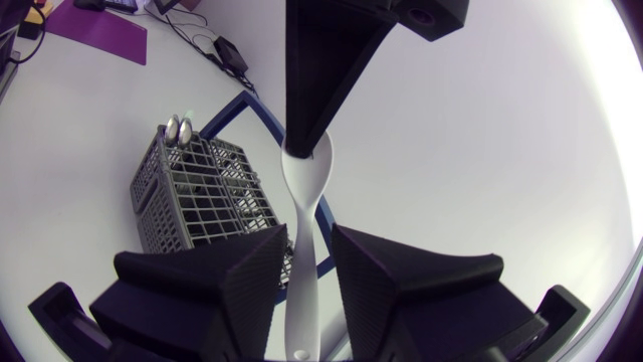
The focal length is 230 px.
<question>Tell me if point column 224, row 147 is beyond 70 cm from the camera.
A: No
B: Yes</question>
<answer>A</answer>
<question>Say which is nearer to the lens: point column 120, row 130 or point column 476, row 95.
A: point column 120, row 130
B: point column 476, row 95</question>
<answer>A</answer>
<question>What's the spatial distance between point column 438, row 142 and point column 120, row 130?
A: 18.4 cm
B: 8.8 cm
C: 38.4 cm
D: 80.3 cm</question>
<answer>D</answer>
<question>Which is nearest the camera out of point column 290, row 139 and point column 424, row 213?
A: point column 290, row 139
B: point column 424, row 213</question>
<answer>A</answer>
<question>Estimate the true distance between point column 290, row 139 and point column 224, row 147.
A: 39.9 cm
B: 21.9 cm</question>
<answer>B</answer>
